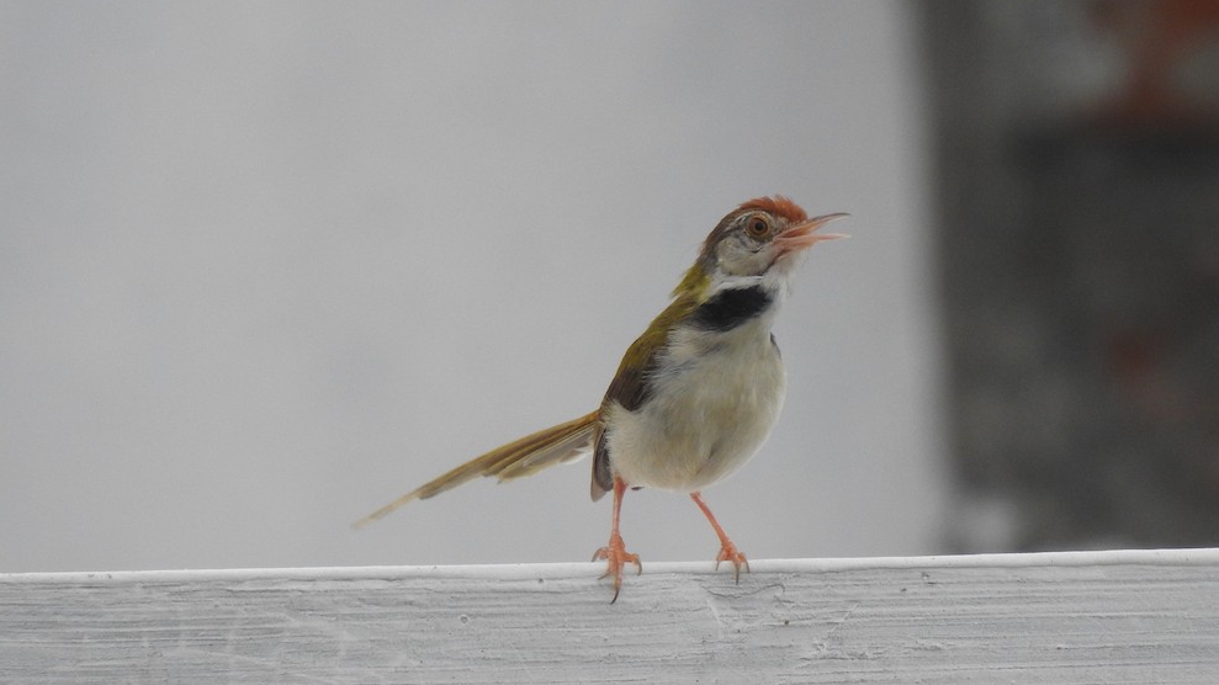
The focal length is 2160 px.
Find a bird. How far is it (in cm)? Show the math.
Location: (678, 386)
Edges: (367, 522), (838, 212)
Span in pixels = sqrt((838 - 367)^2 + (522 - 212)^2) = 564 px
Real span: about 11.2 cm
Distance from the camera = focal length * real span / span in pixels = 2160 * 11.2 / 564 = 42.9 cm
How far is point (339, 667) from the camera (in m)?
0.357
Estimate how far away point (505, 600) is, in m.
0.358
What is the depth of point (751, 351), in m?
0.430
